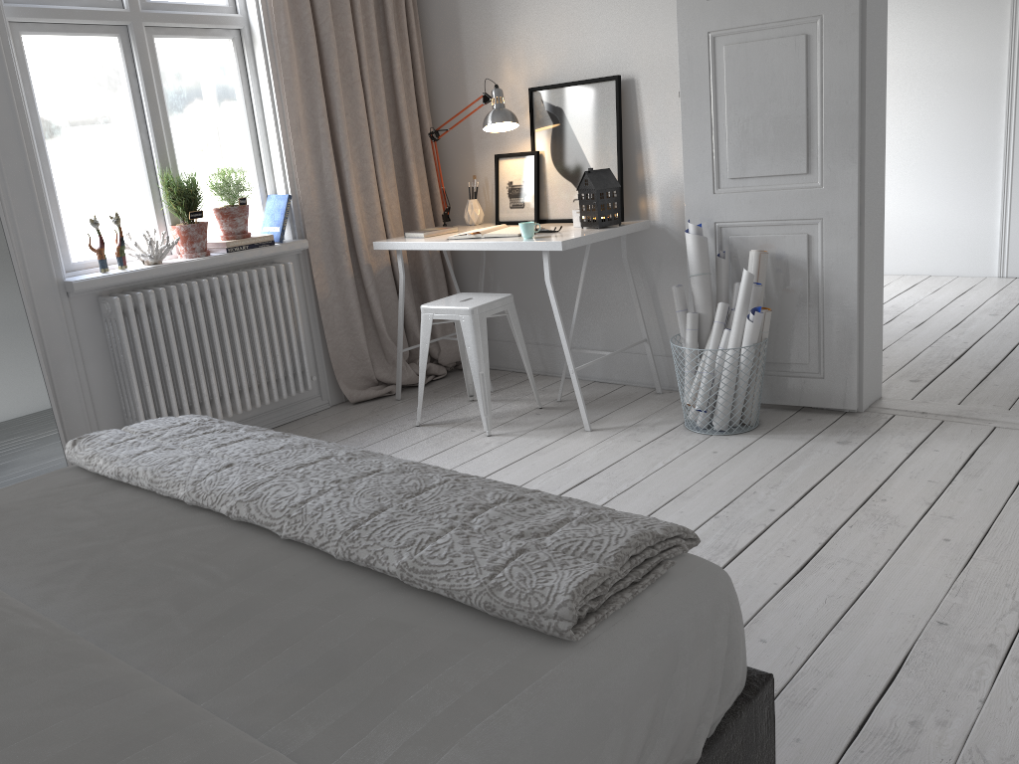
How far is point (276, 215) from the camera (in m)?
3.942
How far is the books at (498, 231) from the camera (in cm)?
385.7
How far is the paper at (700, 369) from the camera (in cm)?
348.6
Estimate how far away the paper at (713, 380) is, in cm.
344.3
